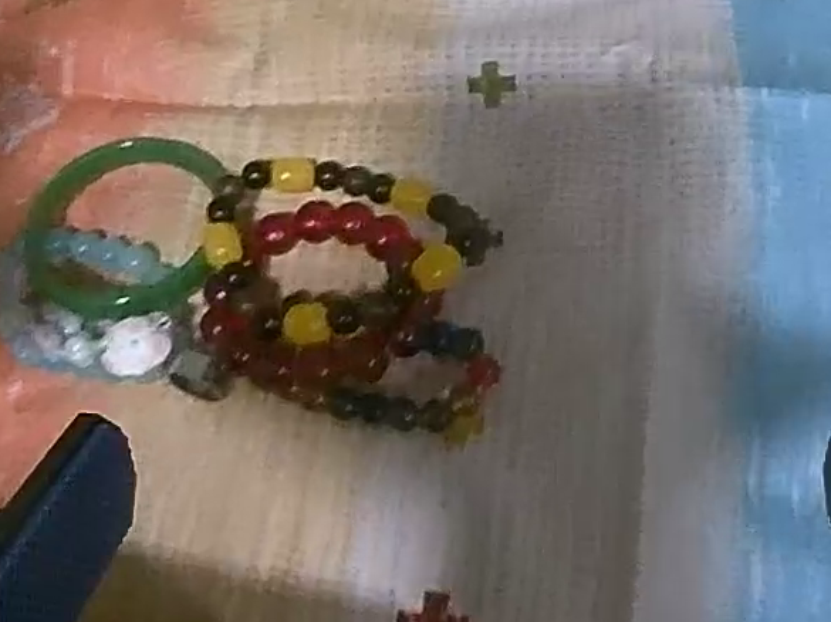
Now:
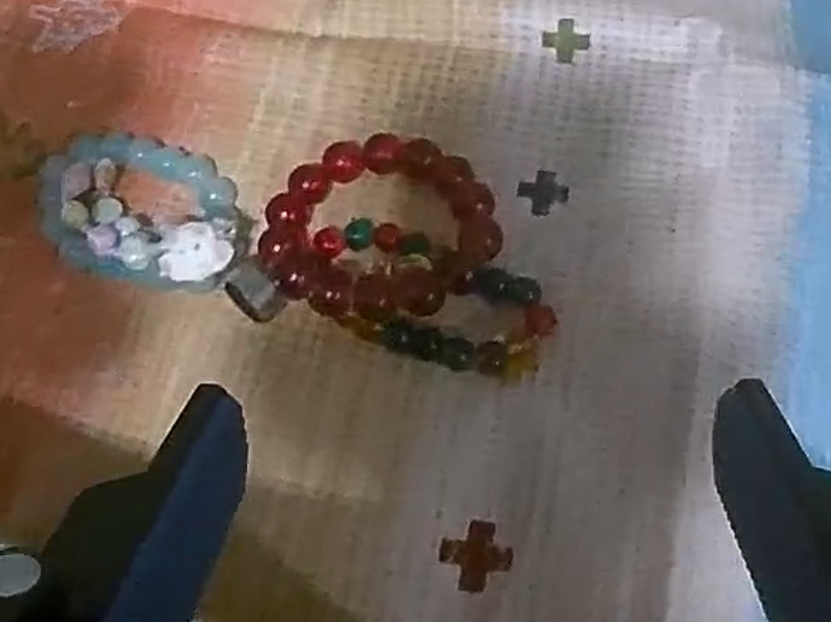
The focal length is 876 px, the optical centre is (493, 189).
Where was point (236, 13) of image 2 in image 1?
[166, 92]
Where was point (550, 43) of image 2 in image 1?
[475, 89]
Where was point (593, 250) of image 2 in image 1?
[535, 296]
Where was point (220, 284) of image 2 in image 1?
[165, 374]
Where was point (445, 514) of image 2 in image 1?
[400, 585]
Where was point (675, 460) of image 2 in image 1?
[631, 509]
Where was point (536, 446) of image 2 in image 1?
[485, 510]
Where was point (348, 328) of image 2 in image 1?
[294, 402]
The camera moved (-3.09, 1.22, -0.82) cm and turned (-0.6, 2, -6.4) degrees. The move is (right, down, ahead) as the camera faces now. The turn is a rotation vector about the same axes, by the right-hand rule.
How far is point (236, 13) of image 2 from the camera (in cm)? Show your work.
In image 1: (166, 92)
Lens distortion: too large to triangulate
Depth by eye ≈ 30.8 cm
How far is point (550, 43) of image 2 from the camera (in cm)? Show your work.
In image 1: (475, 89)
Lens distortion: small
Without the rotation = (475, 89) rotated by (0.6, -2, 6.4) degrees = (456, 77)
Shift in x = 456 - 550 = -94 px
Pixels from centre = 456 - 493 = -37 px
Depth = (focal length · move right - pixels from centre · move ahead) / shift = (876 · (-3.09) - (-37) · (-0.82)) / (-94) = (-2706.84 - 30.34) / (-94) = -2737.18 / (-94) = 29.1 cm
